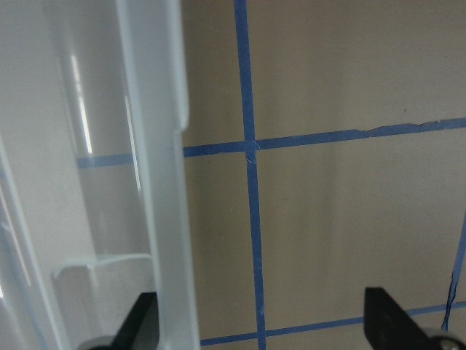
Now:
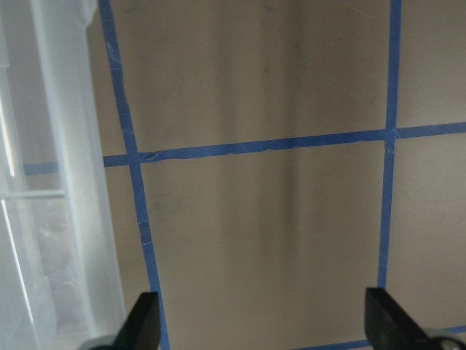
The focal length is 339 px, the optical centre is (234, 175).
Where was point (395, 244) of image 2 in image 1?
[267, 248]
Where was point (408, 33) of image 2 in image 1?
[257, 46]
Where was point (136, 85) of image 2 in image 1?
out of view
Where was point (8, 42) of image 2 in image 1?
out of view
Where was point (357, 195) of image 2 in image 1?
[224, 204]
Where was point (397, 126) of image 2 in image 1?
[257, 138]
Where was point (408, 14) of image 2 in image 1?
[254, 27]
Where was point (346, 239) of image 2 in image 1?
[218, 244]
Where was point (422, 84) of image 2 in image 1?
[277, 96]
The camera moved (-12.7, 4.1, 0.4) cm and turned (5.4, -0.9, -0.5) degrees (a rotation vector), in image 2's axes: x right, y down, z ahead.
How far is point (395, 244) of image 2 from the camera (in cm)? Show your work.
In image 1: (267, 248)
Lens distortion: small
With the camera's turn undone = (267, 248) rotated by (-5.4, 0.9, 0.5) degrees = (272, 283)
Disparity in x = 272 - 395 = -123 px
Pixels from centre = 272 - 234 = 38 px
Depth = (focal length × move right - pixels from centre × move ahead) / disparity = (339 × (-12.7) - 38 × 0.4) / (-123) = (-4305.3 - 15.2) / (-123) = -4320.5 / (-123) = 35.1 cm
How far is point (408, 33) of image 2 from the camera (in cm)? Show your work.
In image 1: (257, 46)
Lens distortion: small
With the camera's turn undone = (257, 46) rotated by (-5.4, 0.9, 0.5) degrees = (263, 82)
Disparity in x = 263 - 408 = -145 px
Pixels from centre = 263 - 234 = 29 px
Depth = (focal length × move right - pixels from centre × move ahead) / disparity = (339 × (-12.7) - 29 × 0.4) / (-145) = (-4305.3 - 11.6) / (-145) = -4316.9 / (-145) = 29.8 cm
